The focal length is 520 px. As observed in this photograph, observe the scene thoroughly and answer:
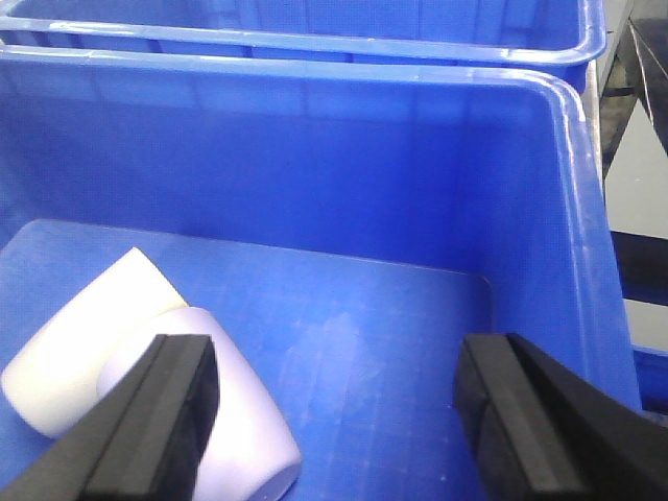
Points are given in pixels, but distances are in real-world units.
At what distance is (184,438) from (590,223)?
0.172 metres

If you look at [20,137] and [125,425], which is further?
[20,137]

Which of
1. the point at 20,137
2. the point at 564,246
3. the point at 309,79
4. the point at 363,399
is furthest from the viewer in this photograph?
the point at 20,137

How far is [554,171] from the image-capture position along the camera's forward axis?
0.232m

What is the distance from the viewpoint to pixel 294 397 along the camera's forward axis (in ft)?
1.086

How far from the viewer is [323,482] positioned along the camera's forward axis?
296mm

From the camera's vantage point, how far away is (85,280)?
0.407 meters

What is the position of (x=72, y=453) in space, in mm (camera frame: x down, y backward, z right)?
(34, -78, -40)

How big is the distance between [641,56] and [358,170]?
34.3 centimetres

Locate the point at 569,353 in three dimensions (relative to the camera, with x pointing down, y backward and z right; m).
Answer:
(0.042, -0.179, 0.081)

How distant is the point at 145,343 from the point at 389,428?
0.496 feet

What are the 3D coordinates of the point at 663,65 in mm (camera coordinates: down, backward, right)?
(-141, -439, 278)

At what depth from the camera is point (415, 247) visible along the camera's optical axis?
0.376 meters

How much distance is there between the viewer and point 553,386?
0.090m

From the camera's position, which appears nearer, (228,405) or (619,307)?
(619,307)

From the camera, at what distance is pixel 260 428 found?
265 mm

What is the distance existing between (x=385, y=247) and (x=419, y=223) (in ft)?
0.123

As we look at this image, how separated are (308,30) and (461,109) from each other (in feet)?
1.350

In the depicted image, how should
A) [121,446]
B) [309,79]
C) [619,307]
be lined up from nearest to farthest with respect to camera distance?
[121,446] → [619,307] → [309,79]

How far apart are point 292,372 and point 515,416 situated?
269 mm

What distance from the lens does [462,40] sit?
0.594m

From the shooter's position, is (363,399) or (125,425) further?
(363,399)

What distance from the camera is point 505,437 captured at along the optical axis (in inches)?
3.27
